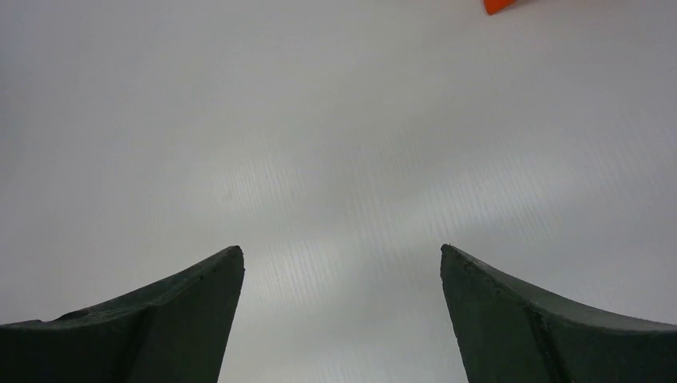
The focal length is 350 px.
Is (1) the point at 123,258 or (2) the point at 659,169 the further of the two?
(1) the point at 123,258

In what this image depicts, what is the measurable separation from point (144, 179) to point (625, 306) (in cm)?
41.1

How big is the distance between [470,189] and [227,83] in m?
0.239

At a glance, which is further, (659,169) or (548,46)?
(548,46)

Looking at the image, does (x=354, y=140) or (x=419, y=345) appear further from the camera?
(x=354, y=140)

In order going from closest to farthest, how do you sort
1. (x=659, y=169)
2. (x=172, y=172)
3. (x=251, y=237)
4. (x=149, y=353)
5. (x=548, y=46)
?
(x=149, y=353) → (x=659, y=169) → (x=548, y=46) → (x=251, y=237) → (x=172, y=172)

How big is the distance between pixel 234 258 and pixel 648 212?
24.4cm

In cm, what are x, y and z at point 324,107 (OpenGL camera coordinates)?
(-1.7, 7.5, -29.1)

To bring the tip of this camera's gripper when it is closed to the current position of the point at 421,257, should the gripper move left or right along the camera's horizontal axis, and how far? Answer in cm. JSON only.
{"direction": "right", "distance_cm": 5.8}

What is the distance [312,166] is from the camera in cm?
29.0

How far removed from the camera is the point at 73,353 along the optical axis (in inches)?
2.16

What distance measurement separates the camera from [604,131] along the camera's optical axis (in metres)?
0.224

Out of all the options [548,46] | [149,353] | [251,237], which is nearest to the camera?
[149,353]

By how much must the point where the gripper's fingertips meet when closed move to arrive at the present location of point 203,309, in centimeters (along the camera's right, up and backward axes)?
(-4.1, -0.8, 4.4)

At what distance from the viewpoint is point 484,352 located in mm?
102

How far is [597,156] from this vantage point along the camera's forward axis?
0.733 feet

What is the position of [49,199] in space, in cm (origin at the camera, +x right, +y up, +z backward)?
(-34.2, -0.4, -39.5)

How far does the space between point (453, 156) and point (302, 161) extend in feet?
0.399

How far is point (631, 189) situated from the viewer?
0.216m

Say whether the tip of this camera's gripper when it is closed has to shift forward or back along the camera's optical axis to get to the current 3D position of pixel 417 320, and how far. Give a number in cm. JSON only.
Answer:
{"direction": "forward", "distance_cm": 10.2}

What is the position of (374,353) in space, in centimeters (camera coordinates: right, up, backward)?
(2.2, -11.8, -25.8)

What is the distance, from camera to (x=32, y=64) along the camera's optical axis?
431 millimetres

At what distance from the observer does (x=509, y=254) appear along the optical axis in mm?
235

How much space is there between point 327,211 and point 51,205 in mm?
342

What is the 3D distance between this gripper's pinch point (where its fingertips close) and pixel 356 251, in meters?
0.123

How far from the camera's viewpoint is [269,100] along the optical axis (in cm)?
30.9

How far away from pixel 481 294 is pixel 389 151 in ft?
0.586
